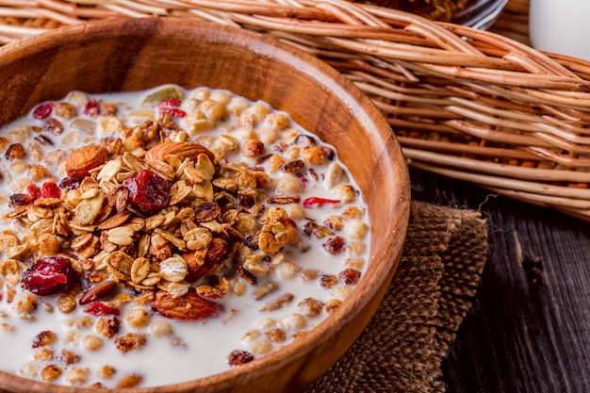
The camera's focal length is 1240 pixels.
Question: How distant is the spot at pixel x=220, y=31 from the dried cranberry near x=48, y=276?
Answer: 11.6 cm.

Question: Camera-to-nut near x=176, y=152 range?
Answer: 39.9 cm.

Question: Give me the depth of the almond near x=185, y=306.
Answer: 36.6 cm.

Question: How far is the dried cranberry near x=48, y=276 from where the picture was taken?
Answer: 36.6 cm.

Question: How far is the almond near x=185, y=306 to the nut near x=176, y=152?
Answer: 5.8 cm.

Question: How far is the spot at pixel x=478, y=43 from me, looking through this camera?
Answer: 43.6 cm.

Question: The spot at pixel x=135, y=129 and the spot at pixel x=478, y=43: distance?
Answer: 12.4 cm.

